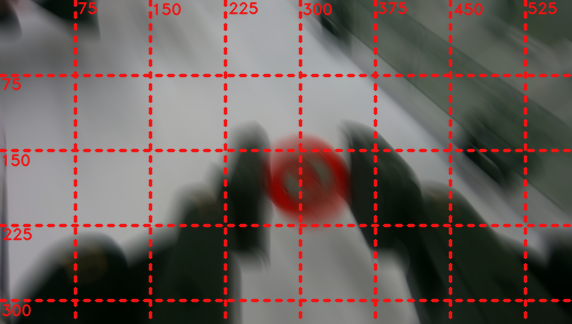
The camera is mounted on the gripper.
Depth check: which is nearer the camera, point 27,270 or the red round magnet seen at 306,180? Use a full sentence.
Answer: Comparing point 27,270 and the red round magnet seen at 306,180, the smaller distance from the camera belongs to the red round magnet seen at 306,180.
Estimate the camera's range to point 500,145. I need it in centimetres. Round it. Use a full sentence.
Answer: From the look of it, point 500,145 is 11 cm from the camera.
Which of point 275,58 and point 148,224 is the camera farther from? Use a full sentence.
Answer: Comparing point 275,58 with point 148,224, the object at greater depth is point 275,58.
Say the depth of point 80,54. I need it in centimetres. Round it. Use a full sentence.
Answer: The camera depth at point 80,54 is 26 cm.
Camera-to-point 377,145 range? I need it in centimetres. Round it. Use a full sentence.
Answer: The range from the camera to point 377,145 is 9 cm.
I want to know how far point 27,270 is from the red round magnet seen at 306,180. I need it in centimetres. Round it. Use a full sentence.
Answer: The distance from point 27,270 to the red round magnet seen at 306,180 is 19 cm.
